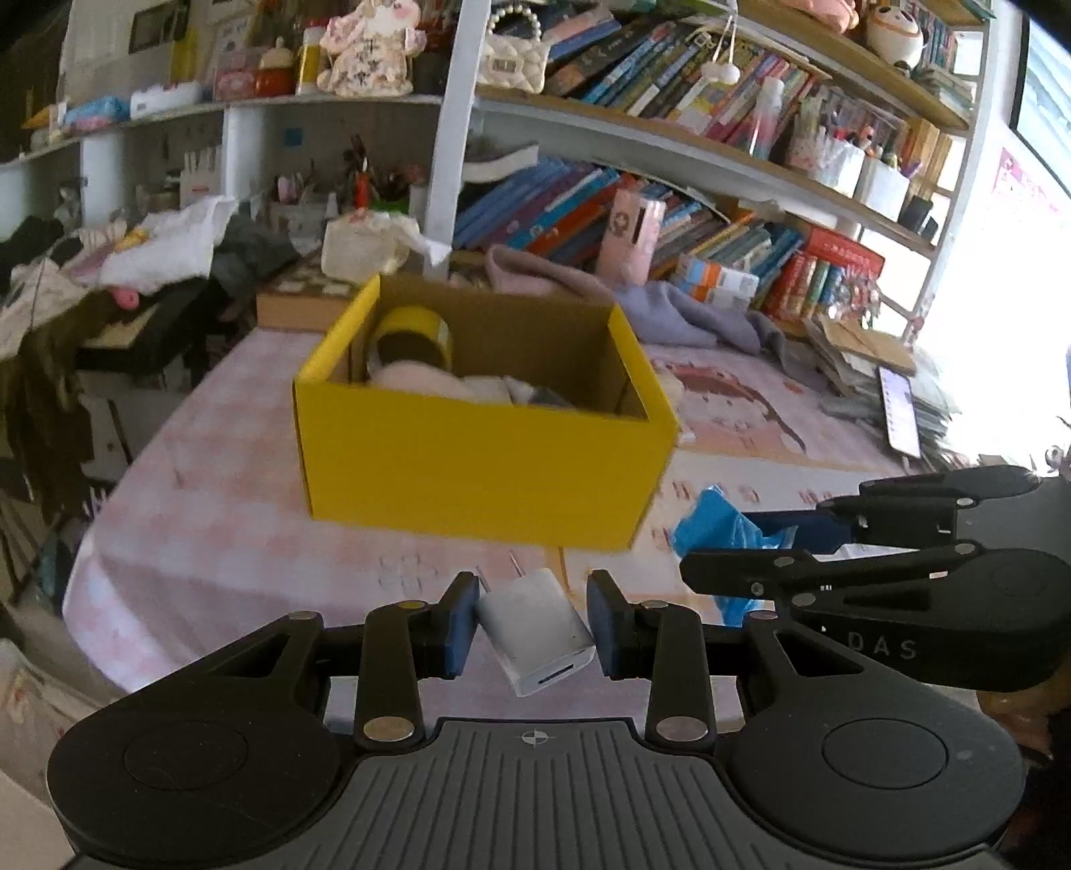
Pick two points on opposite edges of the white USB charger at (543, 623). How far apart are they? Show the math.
Actual span ≈ 2.4 cm
Edges: (493, 649), (574, 608)
Apparent span = sqrt((574 - 493)^2 + (649 - 608)^2) = 91 px
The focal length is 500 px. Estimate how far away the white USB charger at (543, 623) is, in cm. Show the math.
Depth = focal length * actual span / apparent span = 500 * 2.4 / 91 = 13.2 cm
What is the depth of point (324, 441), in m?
0.288
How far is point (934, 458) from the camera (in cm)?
59.1
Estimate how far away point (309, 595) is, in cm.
28.5
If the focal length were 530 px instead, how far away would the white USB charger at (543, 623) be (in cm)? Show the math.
Depth = focal length * actual span / apparent span = 530 * 2.4 / 91 = 14.0 cm
